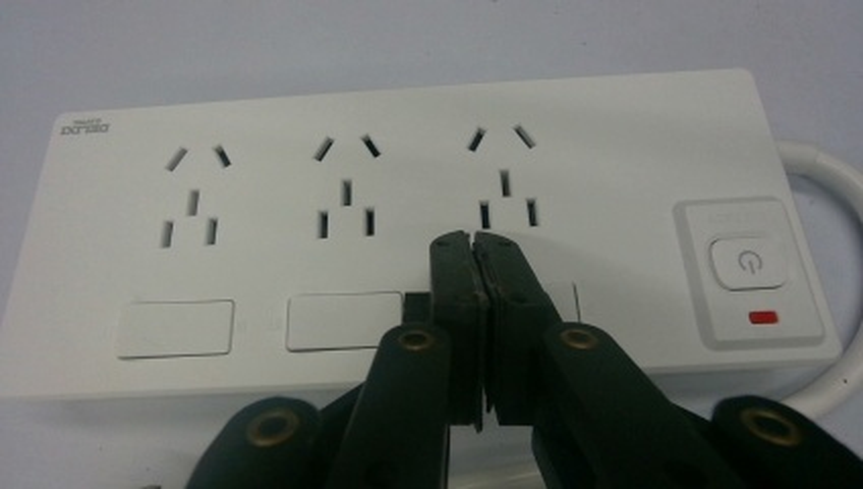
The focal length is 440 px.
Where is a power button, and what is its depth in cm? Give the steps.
Pixel: (750, 263)
Edge pixels: (713, 265), (786, 261)
Apparent span = √((786 - 713)² + (265 - 261)²) = 73 px
True span ≈ 1.8 cm
Depth = focal length · true span / apparent span = 440 · 1.8 / 73 = 10.8 cm
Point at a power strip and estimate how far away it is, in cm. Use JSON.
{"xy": [239, 219], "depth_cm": 12.3}
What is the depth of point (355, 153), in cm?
12.7
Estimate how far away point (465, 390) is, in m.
0.08
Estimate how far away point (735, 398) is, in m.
0.06
